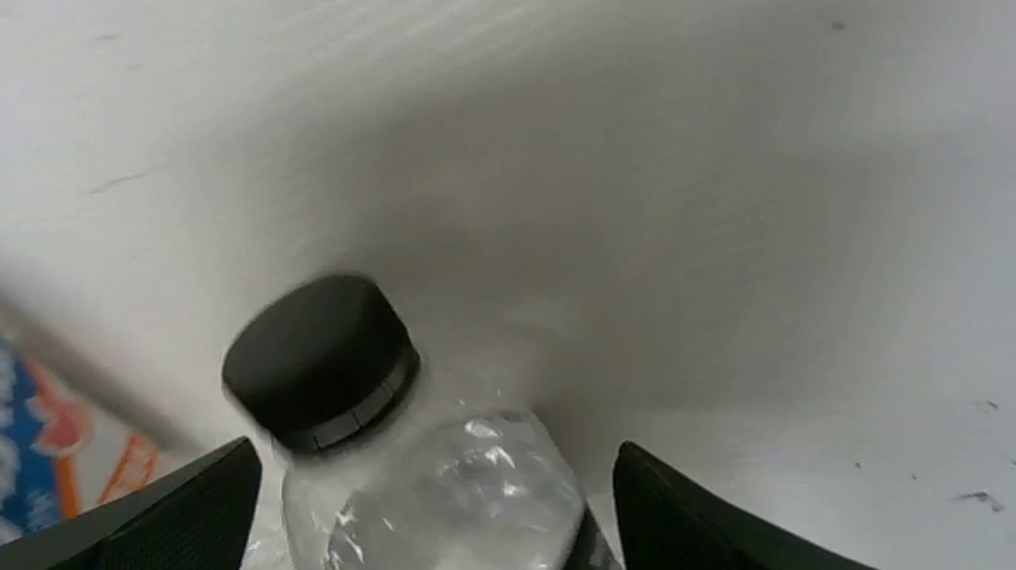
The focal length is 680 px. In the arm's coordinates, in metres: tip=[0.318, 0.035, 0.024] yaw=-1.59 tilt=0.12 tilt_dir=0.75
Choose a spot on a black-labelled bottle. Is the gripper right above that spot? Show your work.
Black-labelled bottle: pixel (450, 546)
Spot straight below the gripper: (434, 451)
Error right in the picture ≈ 0.008 m
Error up in the picture ≈ 0.016 m (as if seen from straight overhead; perspective puts the point's pixel below the landing spot)
Picture right, in the arm's axes = (cos(yaw), sin(yaw)) = (cos(-1.59), sin(-1.59)) = (-0.019, -1.000)
Picture up, in the arm's axes = (-sin(yaw), cos(yaw)) = (1.000, -0.019)
Move = error right · picture right + error up · picture up = 0.008 · (-0.019, -1.000) + 0.016 · (1.000, -0.019) = (0.016, -0.008) m
Goal = tip + move = (0.318, 0.035) + (0.016, -0.008) = (0.334, 0.027) m
Distance to move = √(0.016² + (-0.008)²) = 0.018 m
Lined up (within 0.02 m)? 0.018 < 0.02, so yes
